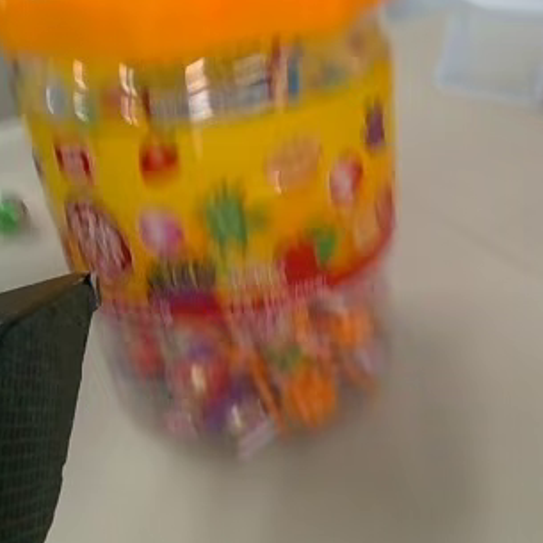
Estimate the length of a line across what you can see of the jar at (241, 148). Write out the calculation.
True size ~ 12.5 cm
Endpoints: (50, 206), (391, 103)
Size in pixels = sqrt((391 - 50)**2 + (206 - 103)**2) = 356 px
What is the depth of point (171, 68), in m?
0.204
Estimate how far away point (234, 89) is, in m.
0.209
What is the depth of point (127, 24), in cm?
19.3
